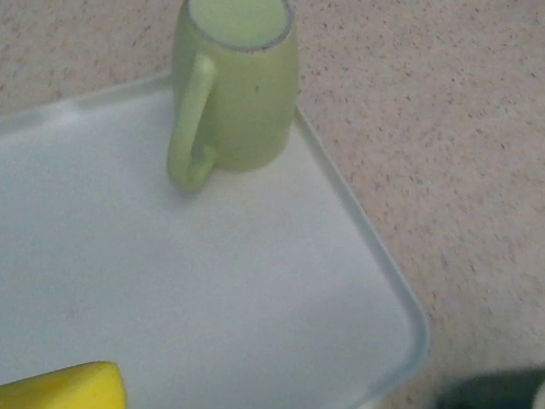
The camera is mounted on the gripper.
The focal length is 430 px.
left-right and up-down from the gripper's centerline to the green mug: left 5.1 centimetres and up 5.6 centimetres
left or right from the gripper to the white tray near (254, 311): left
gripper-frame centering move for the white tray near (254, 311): left 5.2 centimetres and down 9.7 centimetres
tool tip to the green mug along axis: 16.7 centimetres
